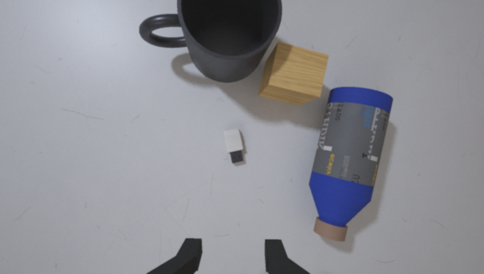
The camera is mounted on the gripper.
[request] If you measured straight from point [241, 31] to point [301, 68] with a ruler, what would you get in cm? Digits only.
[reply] 8.9
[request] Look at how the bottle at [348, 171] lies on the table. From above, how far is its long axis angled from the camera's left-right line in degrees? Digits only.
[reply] 76
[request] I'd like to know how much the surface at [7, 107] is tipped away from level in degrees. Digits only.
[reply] 0
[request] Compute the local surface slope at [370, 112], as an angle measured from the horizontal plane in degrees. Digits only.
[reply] 4
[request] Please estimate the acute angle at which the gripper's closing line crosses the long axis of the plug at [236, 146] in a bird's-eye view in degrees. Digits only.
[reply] 78
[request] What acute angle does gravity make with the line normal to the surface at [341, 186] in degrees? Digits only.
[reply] 26
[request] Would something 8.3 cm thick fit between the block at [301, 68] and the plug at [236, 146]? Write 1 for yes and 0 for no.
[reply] 0
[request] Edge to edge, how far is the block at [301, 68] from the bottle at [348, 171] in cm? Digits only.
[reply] 2.1
